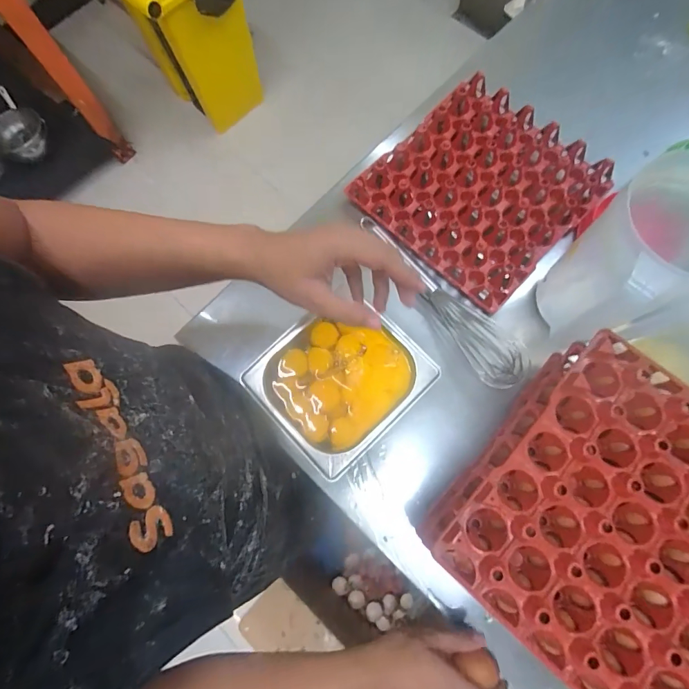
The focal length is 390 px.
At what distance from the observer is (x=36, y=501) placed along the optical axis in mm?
165

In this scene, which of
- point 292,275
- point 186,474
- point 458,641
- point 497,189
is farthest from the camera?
point 497,189

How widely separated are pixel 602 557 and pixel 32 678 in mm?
426

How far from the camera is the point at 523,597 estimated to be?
349 millimetres

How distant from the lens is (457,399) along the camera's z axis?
0.534 meters

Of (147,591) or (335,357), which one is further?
(335,357)

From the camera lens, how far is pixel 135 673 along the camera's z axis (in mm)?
179

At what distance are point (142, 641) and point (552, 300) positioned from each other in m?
0.525

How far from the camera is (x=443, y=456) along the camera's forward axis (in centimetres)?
51.9

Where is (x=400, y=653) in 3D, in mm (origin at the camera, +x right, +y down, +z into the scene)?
(60, 331, 421)

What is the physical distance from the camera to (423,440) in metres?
0.531

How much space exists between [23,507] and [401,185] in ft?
1.755

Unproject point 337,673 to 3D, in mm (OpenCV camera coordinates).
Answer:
(-7, 332, 397)

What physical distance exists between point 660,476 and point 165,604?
44.1 centimetres

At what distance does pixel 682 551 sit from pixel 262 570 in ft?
1.402

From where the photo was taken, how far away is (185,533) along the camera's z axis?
238 millimetres

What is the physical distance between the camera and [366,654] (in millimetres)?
420

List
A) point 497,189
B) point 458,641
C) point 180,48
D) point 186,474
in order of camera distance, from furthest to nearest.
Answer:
point 180,48, point 497,189, point 458,641, point 186,474

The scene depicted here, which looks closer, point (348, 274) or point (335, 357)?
point (348, 274)

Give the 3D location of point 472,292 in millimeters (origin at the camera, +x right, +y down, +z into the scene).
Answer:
(178, -71, 545)

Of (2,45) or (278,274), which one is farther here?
(2,45)

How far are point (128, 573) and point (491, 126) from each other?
711 mm

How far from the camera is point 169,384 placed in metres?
0.303
